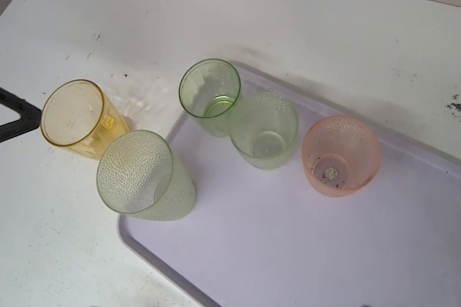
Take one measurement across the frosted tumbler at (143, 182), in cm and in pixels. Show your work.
Actual span ~ 7.6 cm
Endpoints: (110, 208), (177, 157)
Span in the image = sqrt((177 - 110)**2 + (208 - 157)**2) = 84 px
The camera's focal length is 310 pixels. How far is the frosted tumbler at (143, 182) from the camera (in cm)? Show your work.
Depth = focal length * actual span / span in the image = 310 * 7.6 / 84 = 28.0 cm
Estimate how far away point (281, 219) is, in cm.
36.4
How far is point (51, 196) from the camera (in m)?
0.436
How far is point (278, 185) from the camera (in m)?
0.378
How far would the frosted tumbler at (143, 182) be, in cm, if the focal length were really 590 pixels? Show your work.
Depth = focal length * actual span / span in the image = 590 * 7.6 / 84 = 53.4 cm
